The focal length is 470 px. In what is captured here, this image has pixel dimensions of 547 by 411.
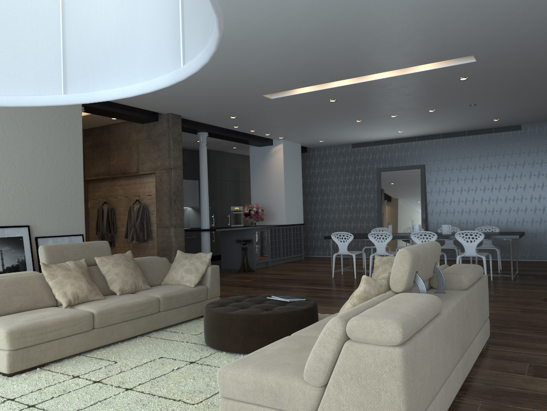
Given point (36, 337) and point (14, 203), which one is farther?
point (14, 203)

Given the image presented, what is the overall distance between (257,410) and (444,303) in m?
1.31

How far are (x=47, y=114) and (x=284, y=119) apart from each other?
14.0 ft

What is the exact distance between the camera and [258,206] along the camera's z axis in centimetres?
1092

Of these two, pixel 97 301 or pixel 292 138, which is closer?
pixel 97 301

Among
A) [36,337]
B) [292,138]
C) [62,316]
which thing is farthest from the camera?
[292,138]

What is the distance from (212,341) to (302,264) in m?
7.12

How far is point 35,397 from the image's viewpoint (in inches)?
122

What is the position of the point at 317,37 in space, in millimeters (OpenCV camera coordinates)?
(454, -1747, 4943)

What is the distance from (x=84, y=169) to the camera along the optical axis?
31.0 ft

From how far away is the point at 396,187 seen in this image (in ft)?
38.8

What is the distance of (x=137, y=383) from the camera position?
330 centimetres

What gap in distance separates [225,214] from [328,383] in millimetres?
11154

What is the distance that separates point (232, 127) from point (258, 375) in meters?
7.77

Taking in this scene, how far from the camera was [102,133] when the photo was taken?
915 centimetres

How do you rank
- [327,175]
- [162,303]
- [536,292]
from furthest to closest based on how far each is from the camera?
1. [327,175]
2. [536,292]
3. [162,303]

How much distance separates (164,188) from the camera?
8293mm

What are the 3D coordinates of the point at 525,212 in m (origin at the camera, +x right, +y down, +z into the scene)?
(5.54, 0.15, 10.40)

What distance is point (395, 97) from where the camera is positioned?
760 centimetres

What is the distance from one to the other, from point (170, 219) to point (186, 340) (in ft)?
13.2

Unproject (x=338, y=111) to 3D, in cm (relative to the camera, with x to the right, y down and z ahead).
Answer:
(117, -169, 850)

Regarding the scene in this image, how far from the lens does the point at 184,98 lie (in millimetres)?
7245
